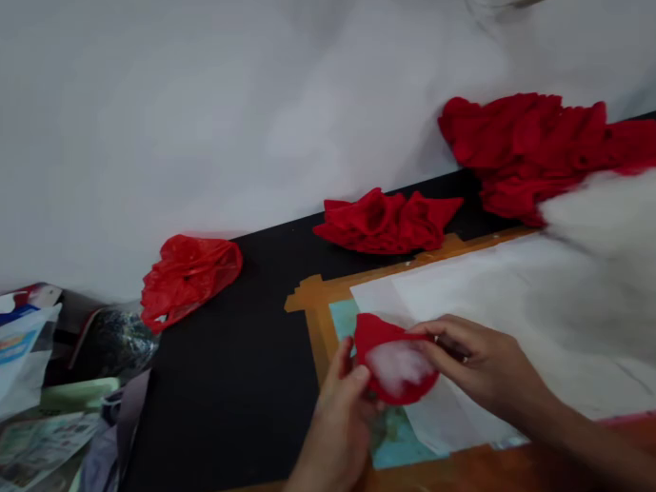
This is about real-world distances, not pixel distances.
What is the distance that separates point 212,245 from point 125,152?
0.320 m

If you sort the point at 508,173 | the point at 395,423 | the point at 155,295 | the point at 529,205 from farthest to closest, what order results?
the point at 155,295
the point at 508,173
the point at 529,205
the point at 395,423

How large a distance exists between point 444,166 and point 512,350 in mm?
512

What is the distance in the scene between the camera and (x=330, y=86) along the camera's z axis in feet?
1.517

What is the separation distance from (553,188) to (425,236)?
193mm

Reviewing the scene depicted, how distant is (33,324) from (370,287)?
0.784m

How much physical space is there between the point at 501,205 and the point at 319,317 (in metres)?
0.371

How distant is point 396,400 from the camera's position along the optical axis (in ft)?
0.997

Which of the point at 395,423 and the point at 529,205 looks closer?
the point at 395,423

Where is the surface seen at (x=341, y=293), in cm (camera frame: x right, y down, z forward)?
(2.1, 10.6, 50.8)

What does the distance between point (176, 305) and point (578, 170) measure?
29.13 inches

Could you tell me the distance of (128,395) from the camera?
1.469 ft

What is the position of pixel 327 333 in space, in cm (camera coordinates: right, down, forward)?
(-0.2, 17.2, 45.6)

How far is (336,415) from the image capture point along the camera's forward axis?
26.2 cm

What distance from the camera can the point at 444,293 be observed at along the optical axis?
44.2 centimetres

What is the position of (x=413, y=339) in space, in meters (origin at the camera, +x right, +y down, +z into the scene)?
(0.082, 0.121, 0.301)

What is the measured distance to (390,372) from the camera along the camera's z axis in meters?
0.303

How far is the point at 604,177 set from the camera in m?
0.410

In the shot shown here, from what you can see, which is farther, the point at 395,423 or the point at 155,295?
the point at 155,295

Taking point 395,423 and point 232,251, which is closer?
point 395,423

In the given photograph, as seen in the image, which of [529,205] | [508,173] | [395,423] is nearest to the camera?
[395,423]

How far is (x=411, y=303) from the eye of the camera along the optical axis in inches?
17.67

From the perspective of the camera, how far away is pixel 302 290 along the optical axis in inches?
21.14
